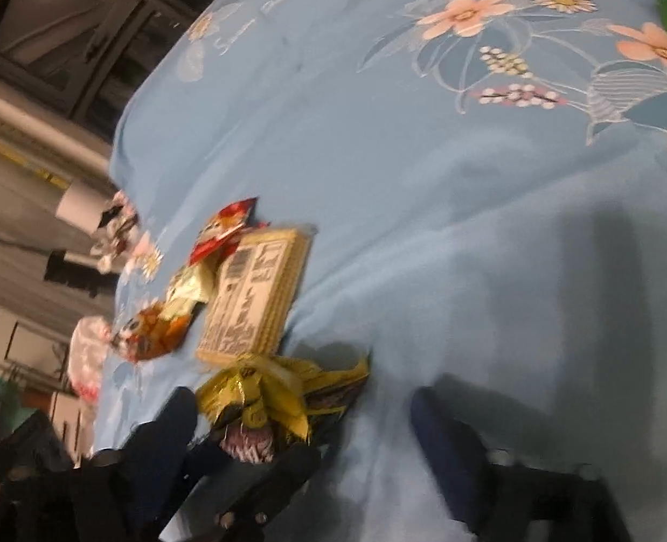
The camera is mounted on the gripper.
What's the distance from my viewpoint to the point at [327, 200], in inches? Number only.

9.4

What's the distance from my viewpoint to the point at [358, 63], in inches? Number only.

12.6

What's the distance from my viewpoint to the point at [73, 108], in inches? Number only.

37.4

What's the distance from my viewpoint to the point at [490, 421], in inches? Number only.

4.1

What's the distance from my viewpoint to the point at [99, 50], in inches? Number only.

32.0

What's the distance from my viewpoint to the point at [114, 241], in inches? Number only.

26.6

